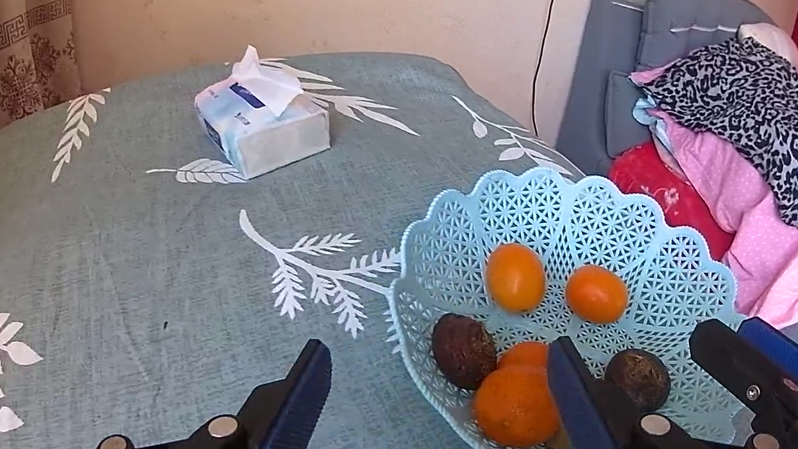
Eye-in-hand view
To drag a selection box from the center of the dark fruit seen at column 463, row 347 to the center of the orange seen at column 514, row 276 in top-origin pixel coordinates, would the y displacement be negative or positive? Answer: negative
Which way should the tissue box seen at column 257, row 141 be pushed to move it toward the nearest side edge of the photo, right or left? Answer: left
